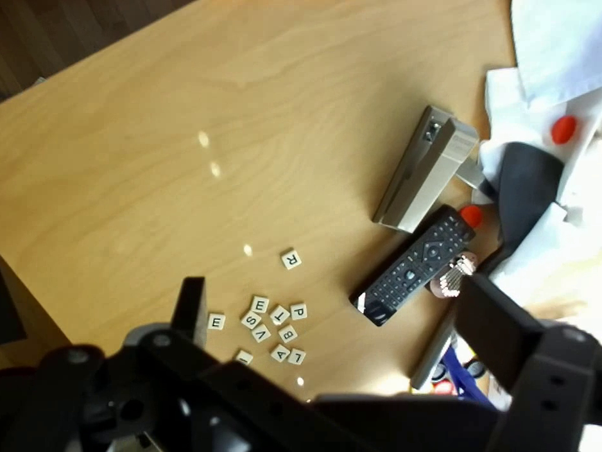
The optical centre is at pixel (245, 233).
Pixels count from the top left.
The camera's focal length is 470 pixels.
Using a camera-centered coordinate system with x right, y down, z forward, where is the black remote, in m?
0.232, 0.001, 0.549
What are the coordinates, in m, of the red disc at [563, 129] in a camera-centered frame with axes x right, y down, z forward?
0.385, -0.127, 0.568
